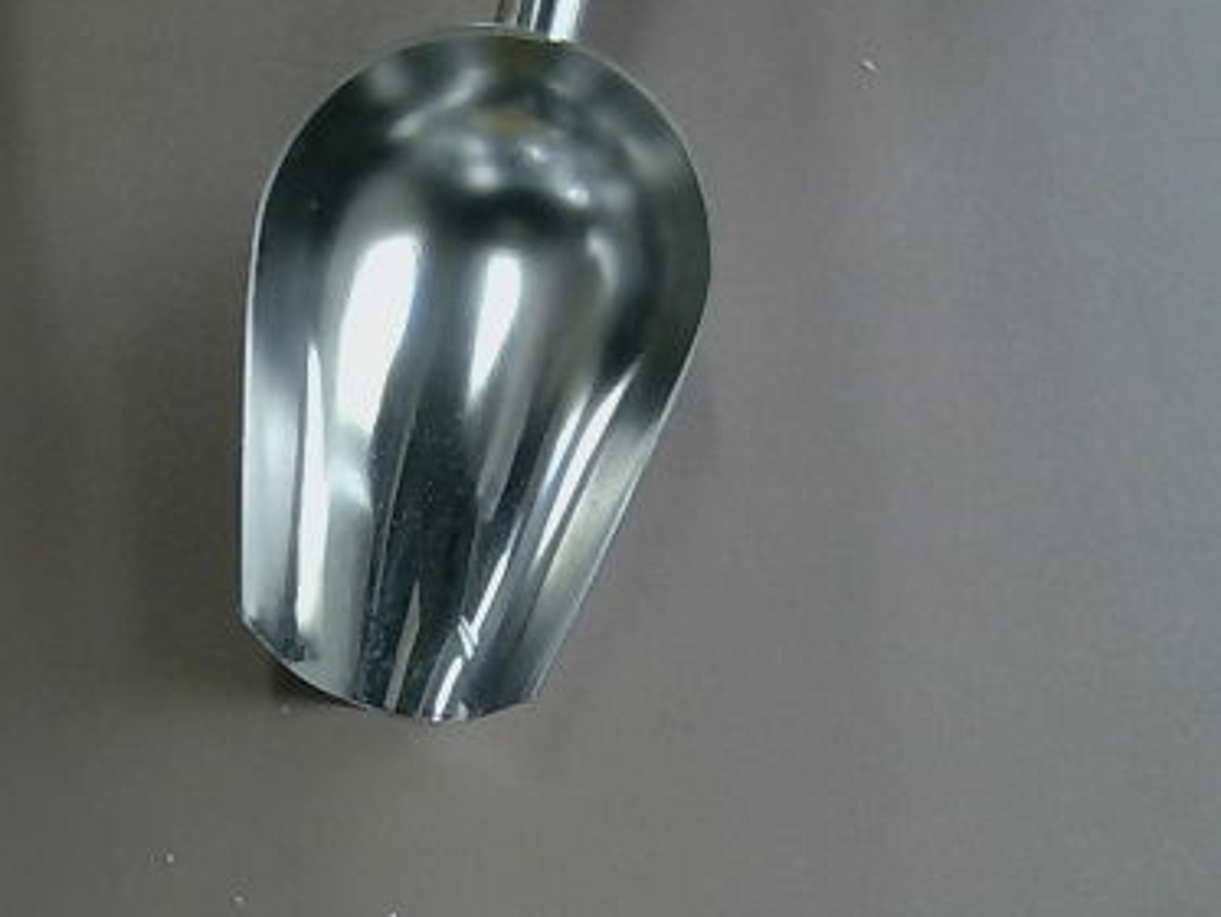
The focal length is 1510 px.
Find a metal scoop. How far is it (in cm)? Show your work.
Position in the image: (469, 404)
Opposite edges: (249, 264), (707, 279)
Size in pixels = √((707 − 249)² + (279 − 264)²) = 458 px
Physical size ≈ 9.6 cm
Depth = focal length × physical size ÷ size in pixels = 1510 × 9.6 ÷ 458 = 31.7 cm
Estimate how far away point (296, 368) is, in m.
0.327
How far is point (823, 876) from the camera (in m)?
0.341
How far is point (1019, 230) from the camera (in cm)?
35.0
